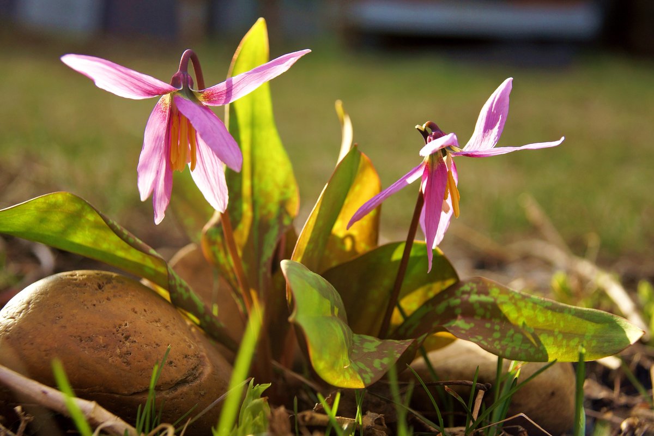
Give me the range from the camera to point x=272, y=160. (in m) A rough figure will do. 0.39
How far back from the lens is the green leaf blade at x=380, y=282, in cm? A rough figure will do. 38
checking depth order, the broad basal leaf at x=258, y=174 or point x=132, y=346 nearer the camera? point x=132, y=346
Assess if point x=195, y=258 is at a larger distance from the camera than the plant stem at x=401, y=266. Yes
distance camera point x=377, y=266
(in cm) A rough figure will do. 37
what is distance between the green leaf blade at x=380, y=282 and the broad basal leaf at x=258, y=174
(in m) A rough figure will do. 0.07
